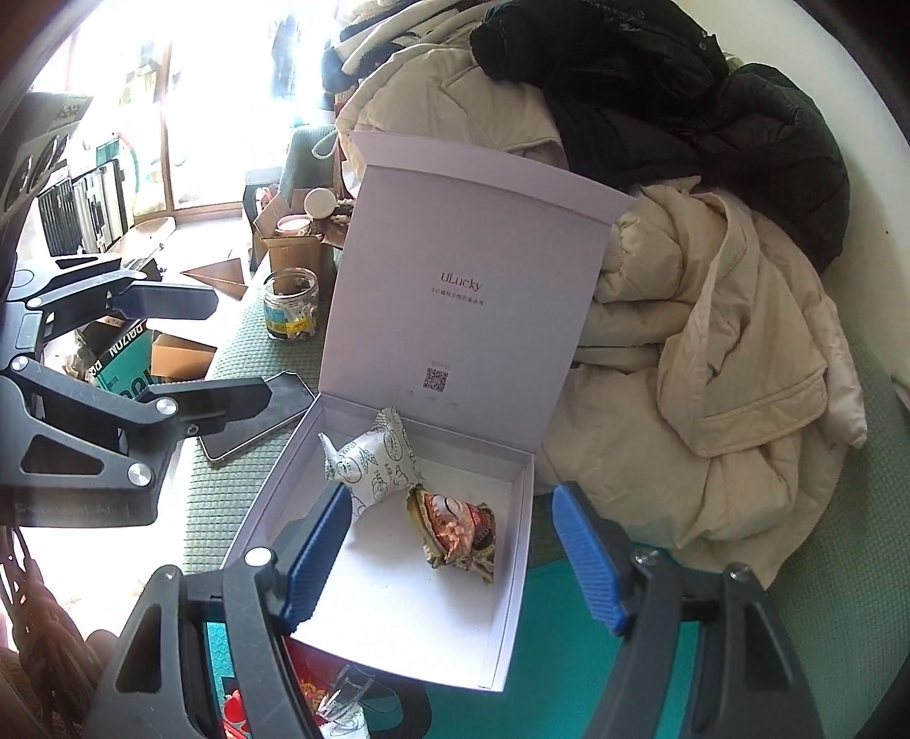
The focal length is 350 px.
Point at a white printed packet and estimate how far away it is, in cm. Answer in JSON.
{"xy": [377, 465], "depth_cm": 28.9}
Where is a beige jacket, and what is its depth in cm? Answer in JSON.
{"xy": [706, 422], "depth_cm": 27.7}
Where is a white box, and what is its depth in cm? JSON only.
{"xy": [504, 232], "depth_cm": 27.0}
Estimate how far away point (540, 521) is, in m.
0.34
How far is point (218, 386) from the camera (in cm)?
10.5
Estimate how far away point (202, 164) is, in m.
1.50
